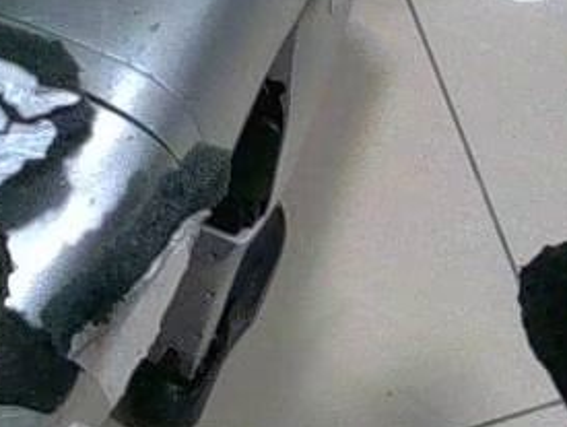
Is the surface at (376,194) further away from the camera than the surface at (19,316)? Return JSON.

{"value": true}

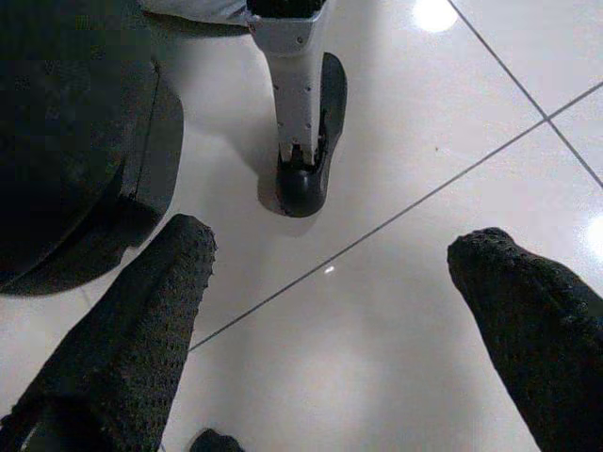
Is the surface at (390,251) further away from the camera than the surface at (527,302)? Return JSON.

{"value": true}

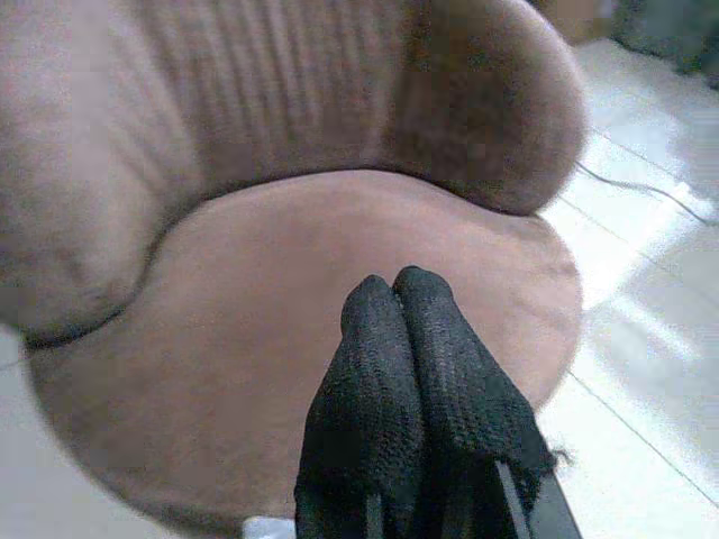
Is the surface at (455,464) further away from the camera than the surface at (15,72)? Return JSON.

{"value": false}

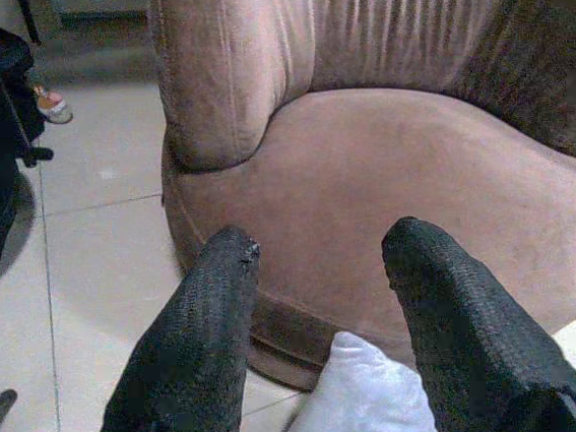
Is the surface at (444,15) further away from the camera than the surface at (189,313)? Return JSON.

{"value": true}

